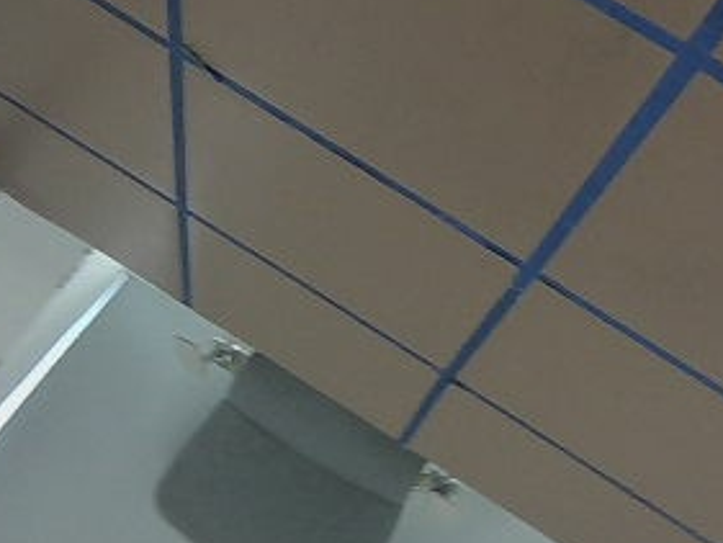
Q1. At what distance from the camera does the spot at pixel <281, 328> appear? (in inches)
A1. 40.3 in

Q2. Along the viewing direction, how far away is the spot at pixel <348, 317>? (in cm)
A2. 91.1 cm

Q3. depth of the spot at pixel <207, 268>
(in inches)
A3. 39.5 in

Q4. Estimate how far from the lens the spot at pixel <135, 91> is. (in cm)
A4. 77.4 cm

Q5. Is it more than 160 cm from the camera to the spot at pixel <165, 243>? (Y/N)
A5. N

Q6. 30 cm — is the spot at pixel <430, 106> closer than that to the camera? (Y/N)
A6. N

